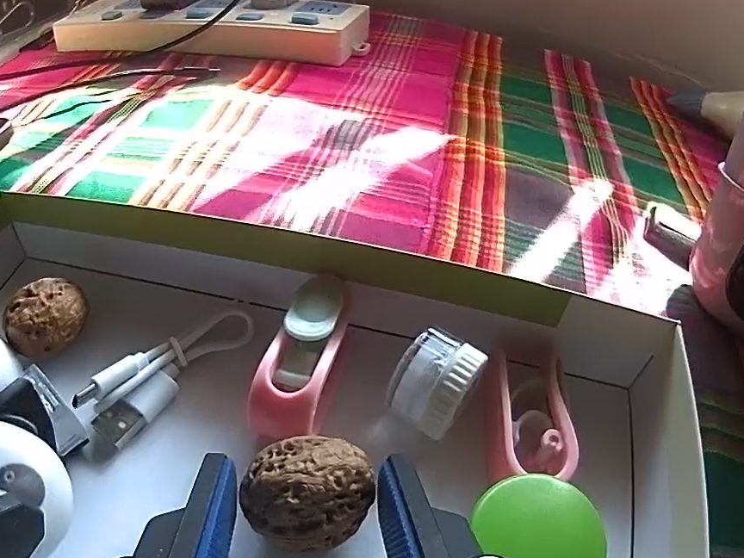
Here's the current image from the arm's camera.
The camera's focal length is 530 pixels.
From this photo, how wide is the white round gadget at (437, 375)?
2.0 cm
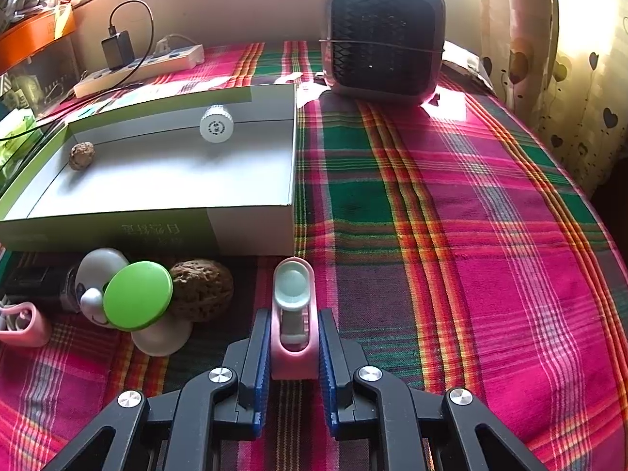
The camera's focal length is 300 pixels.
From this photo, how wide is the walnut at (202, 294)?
2.6 cm
